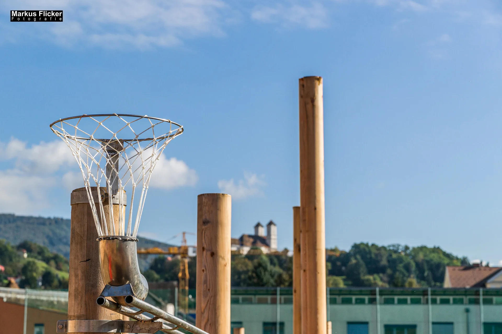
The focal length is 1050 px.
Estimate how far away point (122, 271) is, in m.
3.634
